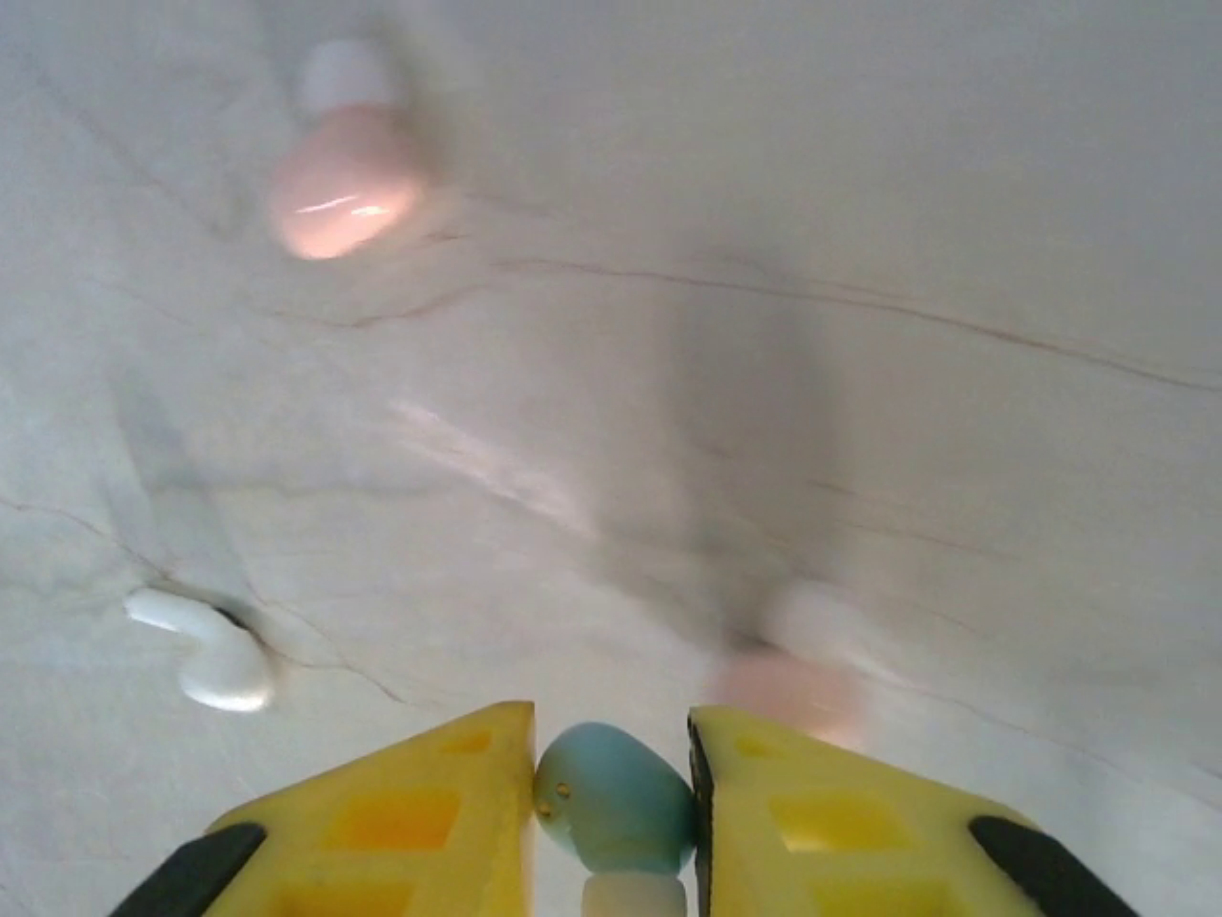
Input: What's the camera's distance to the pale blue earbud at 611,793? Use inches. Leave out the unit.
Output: 3.1
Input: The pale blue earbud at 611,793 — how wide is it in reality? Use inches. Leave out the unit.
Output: 0.5
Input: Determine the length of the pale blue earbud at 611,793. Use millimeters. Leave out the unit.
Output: 19
